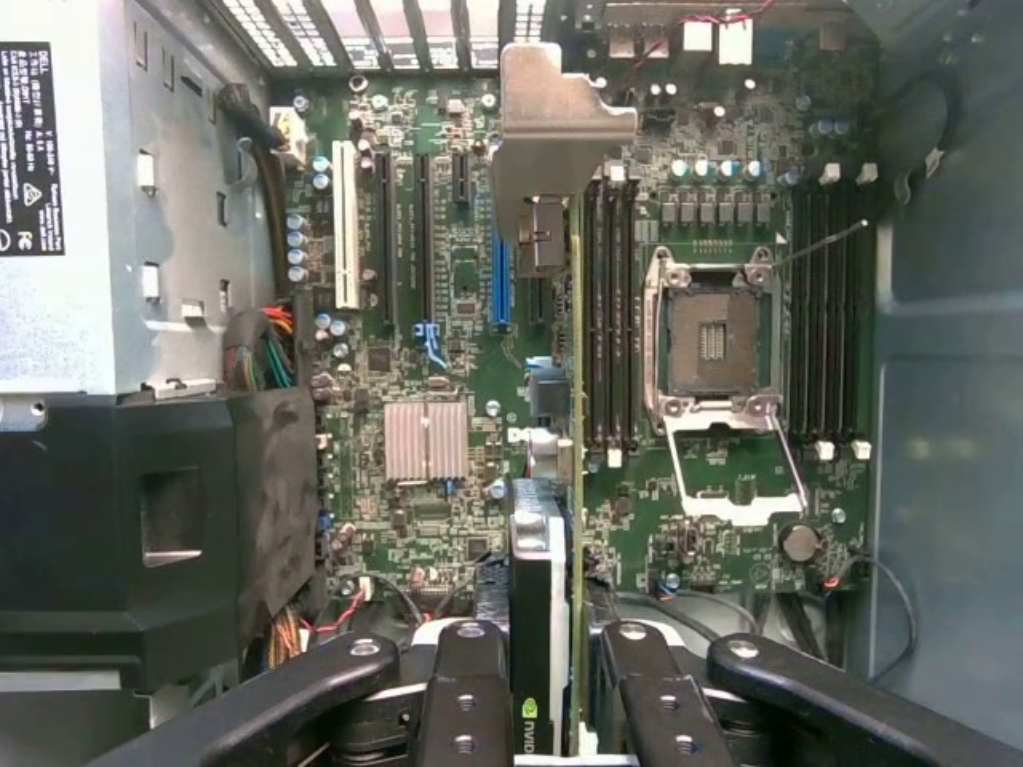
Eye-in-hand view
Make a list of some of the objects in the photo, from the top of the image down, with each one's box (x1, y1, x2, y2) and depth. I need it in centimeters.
- green motherboard: [289, 42, 876, 593]; 32.9 cm
- white PCI slot: [332, 141, 360, 310]; 32.5 cm
- black RAM slot: [452, 152, 470, 205]; 33.2 cm
- black RAM slot: [414, 153, 435, 323]; 33.3 cm
- black RAM slot: [376, 153, 398, 326]; 33.3 cm
- black RAM slot: [582, 182, 601, 449]; 33.3 cm
- black RAM slot: [620, 182, 643, 451]; 34.3 cm
- black RAM slot: [826, 184, 849, 441]; 34.3 cm
- black RAM slot: [588, 187, 611, 451]; 34.0 cm
- black RAM slot: [606, 189, 628, 449]; 34.4 cm
- black RAM slot: [788, 190, 807, 436]; 34.3 cm
- black RAM slot: [804, 193, 826, 439]; 34.3 cm
- blue expansion slot: [491, 225, 512, 328]; 33.5 cm
- silver heatsink: [384, 401, 468, 483]; 34.2 cm
- black cable: [615, 591, 721, 642]; 32.2 cm
- black cable: [775, 593, 825, 660]; 37.1 cm

